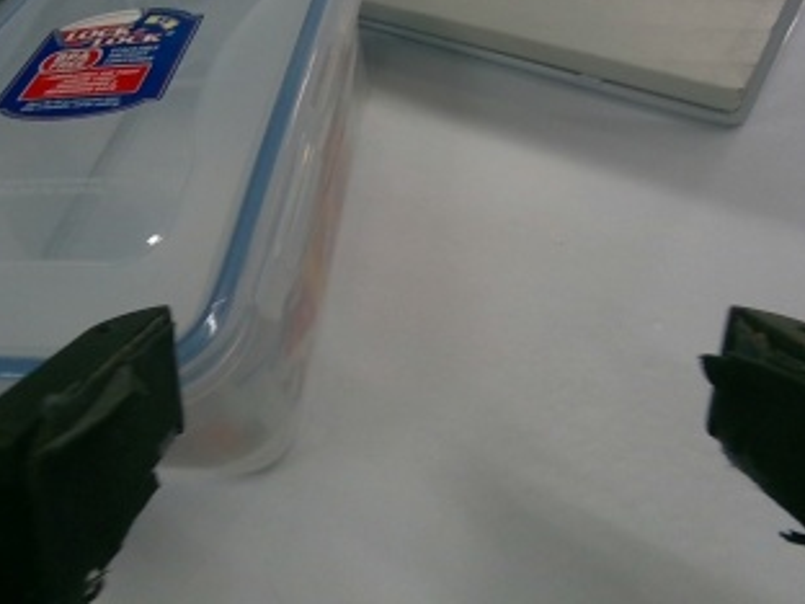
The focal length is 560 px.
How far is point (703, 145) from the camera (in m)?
0.21
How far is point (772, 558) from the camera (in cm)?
12.9
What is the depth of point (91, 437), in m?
0.07
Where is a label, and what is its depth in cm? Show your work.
Position in the image: (114, 42)
Endpoints: (9, 85), (188, 46)
Span in pixels = √((188 − 9)² + (85 − 46)²) = 183 px
Actual span ≈ 6.4 cm
Depth = focal length × actual span ÷ span in pixels = 560 × 6.4 ÷ 183 = 19.6 cm
